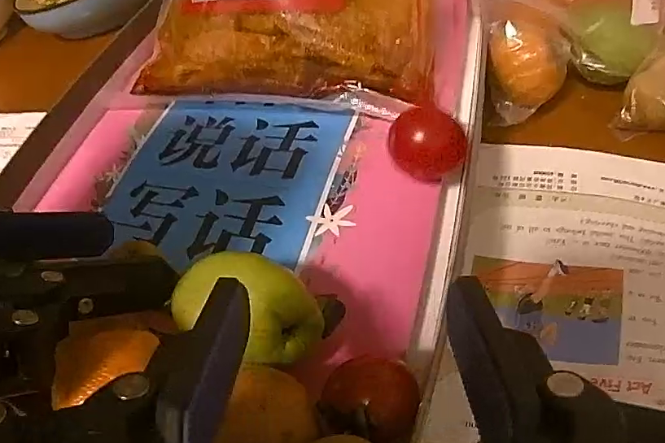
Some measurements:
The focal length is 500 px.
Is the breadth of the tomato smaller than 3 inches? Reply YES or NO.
YES.
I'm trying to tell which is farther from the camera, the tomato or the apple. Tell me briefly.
The tomato.
